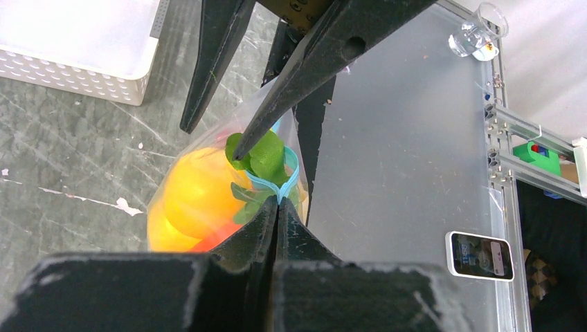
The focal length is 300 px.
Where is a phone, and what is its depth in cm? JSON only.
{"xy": [477, 254], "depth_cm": 53.5}
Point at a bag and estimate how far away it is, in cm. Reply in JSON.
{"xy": [212, 193], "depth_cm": 18.6}
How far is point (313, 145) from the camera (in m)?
0.488
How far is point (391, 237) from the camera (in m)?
0.492
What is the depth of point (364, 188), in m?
0.501
